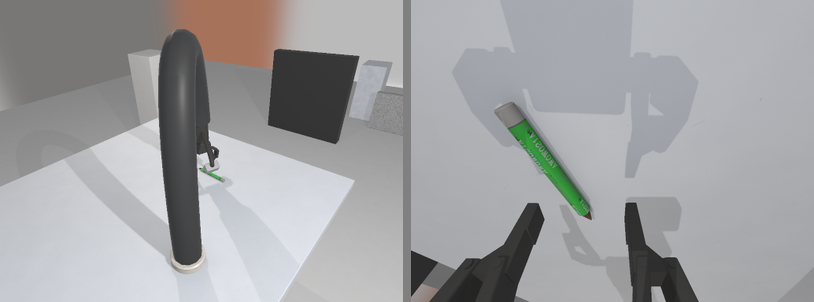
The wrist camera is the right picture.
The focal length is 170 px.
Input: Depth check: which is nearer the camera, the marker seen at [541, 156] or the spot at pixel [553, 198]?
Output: marker seen at [541, 156]
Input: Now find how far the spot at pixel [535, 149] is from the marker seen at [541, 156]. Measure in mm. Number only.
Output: 6
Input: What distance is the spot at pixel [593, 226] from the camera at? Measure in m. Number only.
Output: 0.186
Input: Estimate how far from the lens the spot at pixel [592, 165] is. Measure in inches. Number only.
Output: 5.3
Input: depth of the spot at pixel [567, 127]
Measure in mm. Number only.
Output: 116
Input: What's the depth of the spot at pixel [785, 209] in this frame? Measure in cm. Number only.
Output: 16.0
